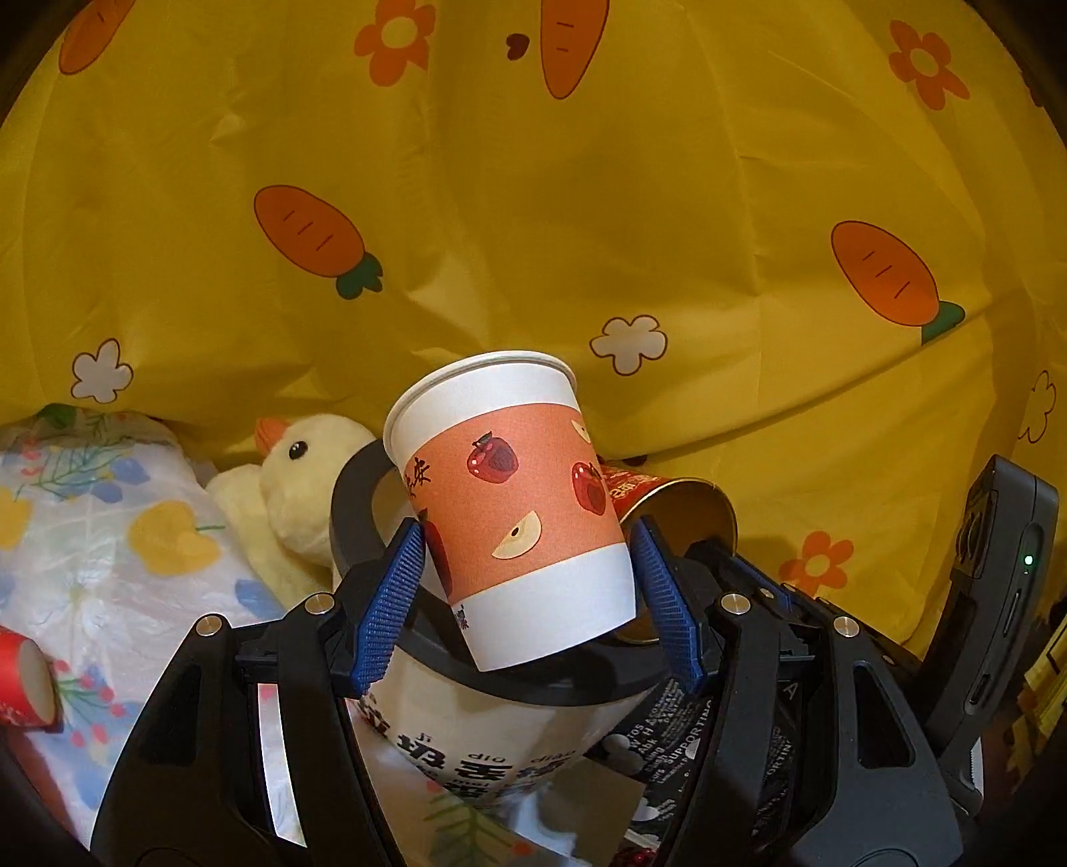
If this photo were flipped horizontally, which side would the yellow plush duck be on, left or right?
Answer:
right
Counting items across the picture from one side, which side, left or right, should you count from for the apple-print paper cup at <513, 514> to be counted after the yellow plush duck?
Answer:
left
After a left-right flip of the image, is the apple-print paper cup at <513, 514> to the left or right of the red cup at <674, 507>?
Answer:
right
